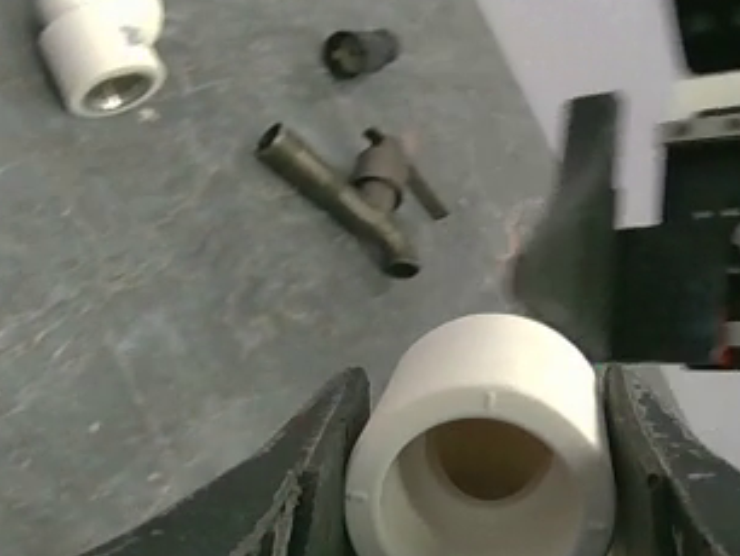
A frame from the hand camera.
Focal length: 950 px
Distance from camera: which is greater, the point at (32, 15) or the point at (233, 105)?
=> point at (233, 105)
Report the point-to-point distance between the point at (59, 363) and the point at (233, 105). Use cm. Digits only.
=> 19.2
Report the depth value at the point at (83, 64). Use cm. Digits only.
=> 36.7
